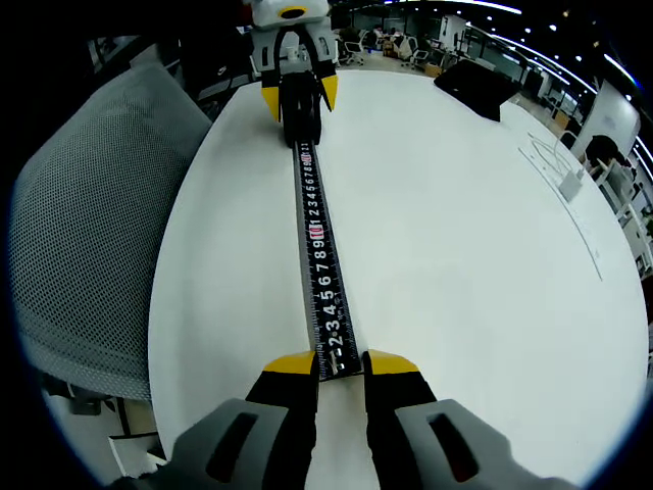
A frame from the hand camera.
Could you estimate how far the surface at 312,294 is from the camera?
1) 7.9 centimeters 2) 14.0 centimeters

2

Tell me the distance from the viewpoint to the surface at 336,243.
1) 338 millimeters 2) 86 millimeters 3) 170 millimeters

3

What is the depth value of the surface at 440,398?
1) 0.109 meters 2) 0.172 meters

1

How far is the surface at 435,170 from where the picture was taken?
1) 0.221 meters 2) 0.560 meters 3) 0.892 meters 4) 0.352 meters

1

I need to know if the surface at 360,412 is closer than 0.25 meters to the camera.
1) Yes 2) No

1

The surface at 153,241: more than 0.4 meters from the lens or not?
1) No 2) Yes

1

